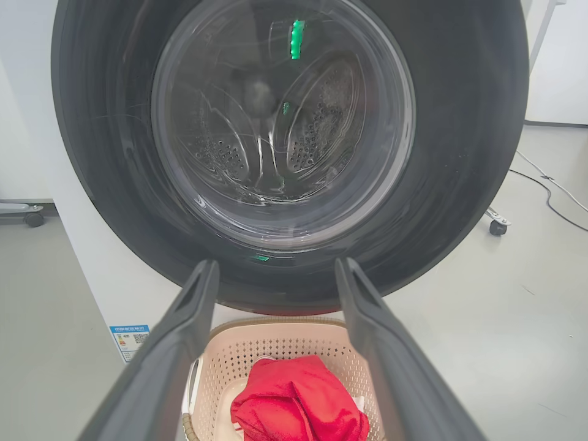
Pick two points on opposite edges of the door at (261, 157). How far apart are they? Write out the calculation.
True size: about 42.7 cm
Edges: (69, 157), (512, 157)
Size in pixels = 512 - 69 = 443 px
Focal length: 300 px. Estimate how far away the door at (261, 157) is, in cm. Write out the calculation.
Distance = focal length * true size / size in pixels = 300 * 42.7 / 443 = 28.9 cm
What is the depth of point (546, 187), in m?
1.314
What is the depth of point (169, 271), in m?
0.379
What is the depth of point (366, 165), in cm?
38.4
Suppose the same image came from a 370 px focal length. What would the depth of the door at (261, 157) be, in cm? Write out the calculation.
Distance = focal length * true size / size in pixels = 370 * 42.7 / 443 = 35.7 cm
